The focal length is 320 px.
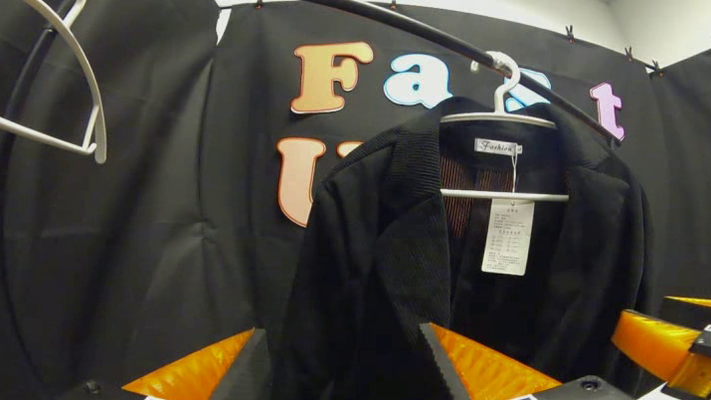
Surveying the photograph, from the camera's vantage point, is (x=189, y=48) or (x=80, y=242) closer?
(x=80, y=242)

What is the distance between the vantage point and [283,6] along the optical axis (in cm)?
100.7

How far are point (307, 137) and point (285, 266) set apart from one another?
468 millimetres

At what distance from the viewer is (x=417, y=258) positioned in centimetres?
29.9

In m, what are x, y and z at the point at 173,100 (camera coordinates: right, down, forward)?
(-0.562, -0.347, 0.823)

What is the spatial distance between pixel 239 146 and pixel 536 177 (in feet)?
3.08

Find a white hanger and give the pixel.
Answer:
(505,116)

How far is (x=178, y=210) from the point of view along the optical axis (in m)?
0.87

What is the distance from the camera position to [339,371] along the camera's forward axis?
0.37 metres

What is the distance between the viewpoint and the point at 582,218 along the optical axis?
0.25 meters

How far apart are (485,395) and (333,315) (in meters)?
0.28

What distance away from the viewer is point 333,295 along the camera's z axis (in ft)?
1.09

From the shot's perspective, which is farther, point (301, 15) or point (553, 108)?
point (301, 15)

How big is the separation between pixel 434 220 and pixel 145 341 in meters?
0.90

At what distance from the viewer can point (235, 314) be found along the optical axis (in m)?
0.98

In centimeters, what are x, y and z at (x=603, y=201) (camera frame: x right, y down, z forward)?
(23.6, 0.5, 23.5)

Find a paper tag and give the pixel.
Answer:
[508, 235]

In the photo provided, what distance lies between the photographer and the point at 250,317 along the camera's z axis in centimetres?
100.1

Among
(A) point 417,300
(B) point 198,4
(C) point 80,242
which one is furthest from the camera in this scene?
(B) point 198,4
